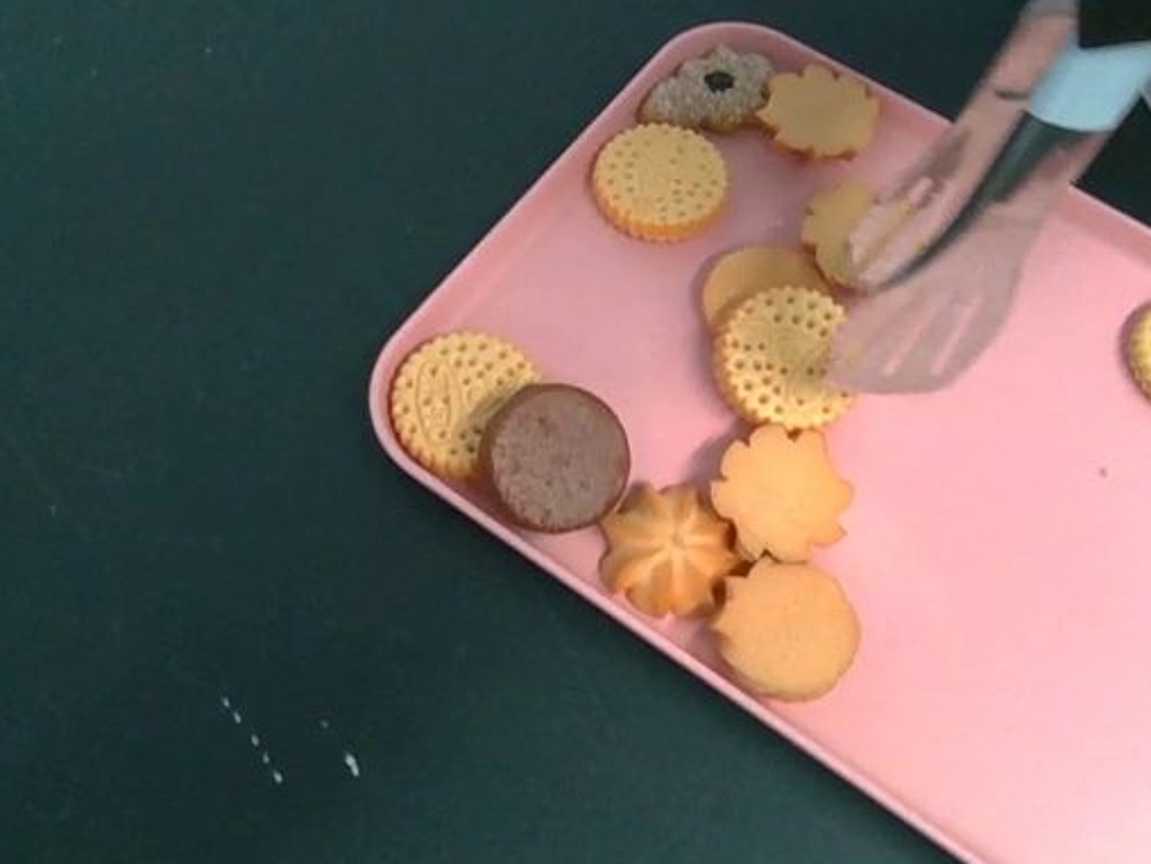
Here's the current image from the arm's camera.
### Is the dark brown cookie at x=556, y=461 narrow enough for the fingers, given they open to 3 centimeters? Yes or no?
no

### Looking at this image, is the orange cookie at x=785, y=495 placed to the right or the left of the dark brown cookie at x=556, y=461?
right

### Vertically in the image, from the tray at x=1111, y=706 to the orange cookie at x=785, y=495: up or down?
up

